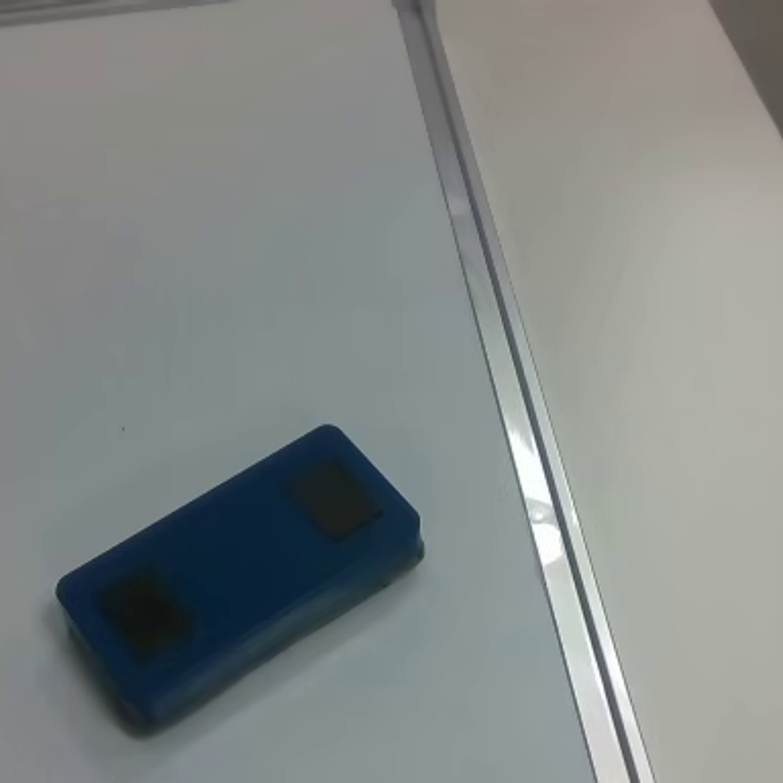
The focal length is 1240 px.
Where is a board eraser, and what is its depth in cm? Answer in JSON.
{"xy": [196, 600], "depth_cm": 42.1}
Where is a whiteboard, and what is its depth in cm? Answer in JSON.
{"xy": [47, 274], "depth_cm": 55.7}
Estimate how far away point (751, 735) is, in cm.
41.9
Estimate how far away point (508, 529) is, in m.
0.471
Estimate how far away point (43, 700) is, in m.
0.419
